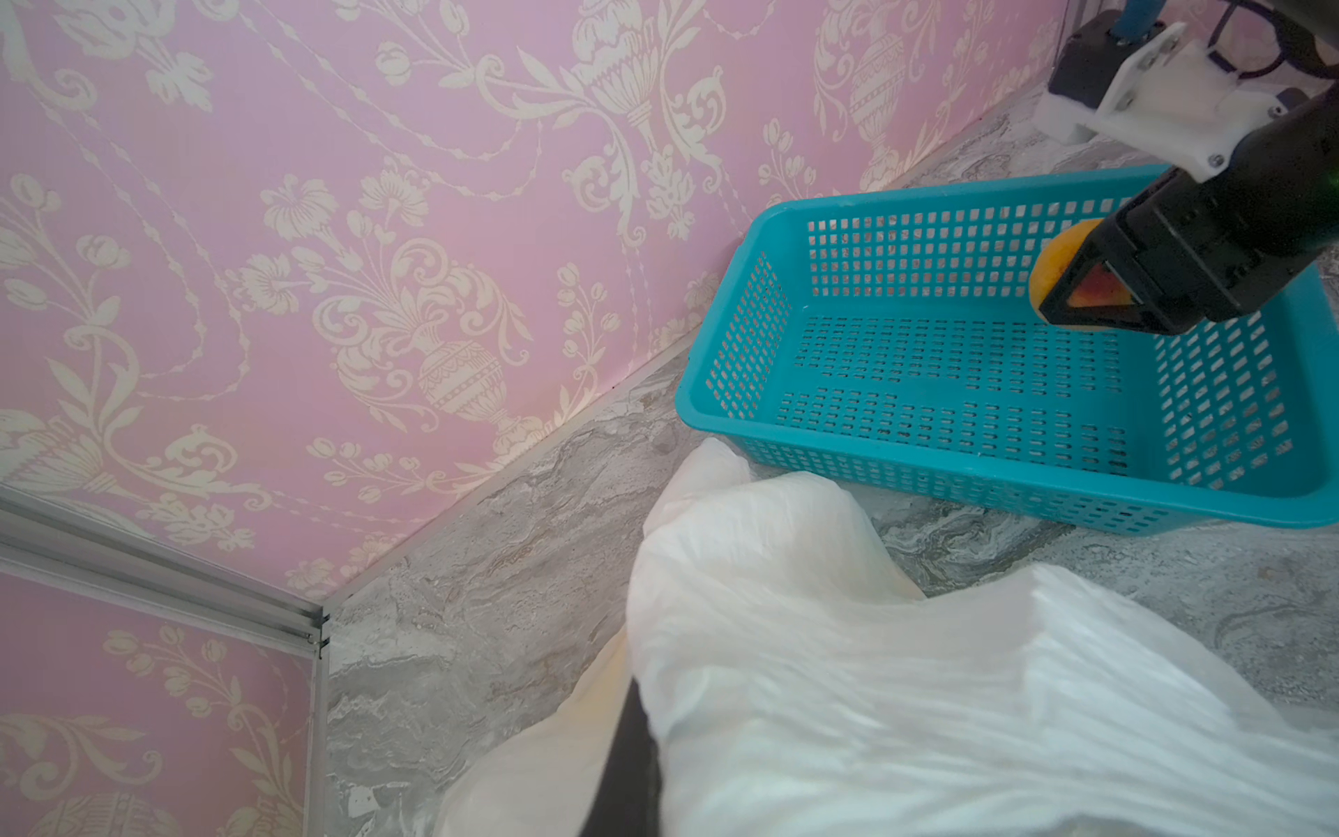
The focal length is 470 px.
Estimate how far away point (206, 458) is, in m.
0.430
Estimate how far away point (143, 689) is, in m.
0.403
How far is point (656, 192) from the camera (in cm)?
49.2
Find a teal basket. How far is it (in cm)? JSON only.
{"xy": [881, 367], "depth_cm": 45.8}
